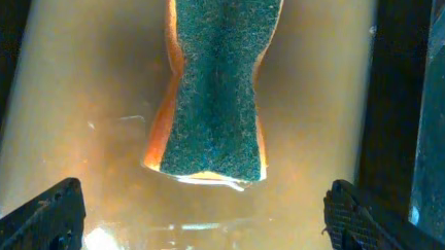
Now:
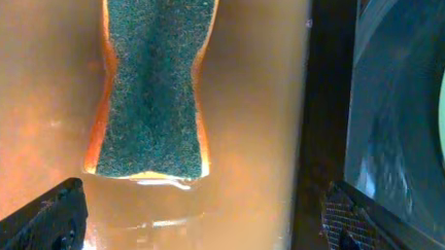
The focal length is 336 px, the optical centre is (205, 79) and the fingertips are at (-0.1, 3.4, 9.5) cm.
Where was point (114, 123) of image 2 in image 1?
[180, 122]
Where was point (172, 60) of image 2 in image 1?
[235, 62]
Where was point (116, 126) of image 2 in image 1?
[182, 125]
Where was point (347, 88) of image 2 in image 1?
[418, 93]
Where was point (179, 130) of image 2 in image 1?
[240, 132]
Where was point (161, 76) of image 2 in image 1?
[223, 78]
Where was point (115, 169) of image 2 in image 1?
[179, 167]
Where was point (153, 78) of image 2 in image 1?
[215, 80]
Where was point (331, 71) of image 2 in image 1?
[398, 79]
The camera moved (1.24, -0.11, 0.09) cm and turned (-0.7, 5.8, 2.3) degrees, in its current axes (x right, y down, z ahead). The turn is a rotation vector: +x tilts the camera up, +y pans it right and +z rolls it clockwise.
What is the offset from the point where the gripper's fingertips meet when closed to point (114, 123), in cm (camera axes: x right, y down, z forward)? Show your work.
In image 1: (180, 122)
Lens distortion: small
Without the rotation = (180, 122) rotated by (0.7, -5.8, -2.3) degrees = (147, 120)
Shift in x = 147 - 114 = 33 px
Pixels from centre = 147 - 205 = -58 px
Depth = (focal length · move right - pixels from centre · move ahead) / shift = (336 · 1.24 - (-58) · 0.09) / 33 = (416.64 - (-5.22)) / 33 = 421.86 / 33 = 12.8 cm
Right of the camera = (x - centre x) · depth / focal length = (114 - 205) · 12.8 / 336 = -3.5 cm
Down from the camera = (y - centre y) · depth / focal length = (123 - 79) · 12.8 / 336 = 1.7 cm
From the fingertips = (right, down, depth) - fingertips = (-3.5, 1.7, 12.8) - (-0.1, 3.4, 9.5) = (-3.4, -1.7, 3.3) cm
Is that point where the fingertips would close? no
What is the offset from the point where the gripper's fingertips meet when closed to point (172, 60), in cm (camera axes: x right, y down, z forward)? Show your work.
In image 1: (235, 62)
Lens distortion: small
Without the rotation = (235, 62) rotated by (0.7, -5.8, -2.3) degrees = (200, 57)
Shift in x = 200 - 172 = 28 px
Pixels from centre = 200 - 205 = -5 px
Depth = (focal length · move right - pixels from centre · move ahead) / shift = (336 · 1.24 - (-5) · 0.09) / 28 = (416.64 - (-0.45)) / 28 = 417.09 / 28 = 14.9 cm
Right of the camera = (x - centre x) · depth / focal length = (172 - 205) · 14.9 / 336 = -1.5 cm
Down from the camera = (y - centre y) · depth / focal length = (60 - 79) · 14.9 / 336 = -0.8 cm
From the fingertips = (right, down, depth) - fingertips = (-1.5, -0.8, 14.9) - (-0.1, 3.4, 9.5) = (-1.4, -4.2, 5.4) cm
Is that point where the fingertips would close? no
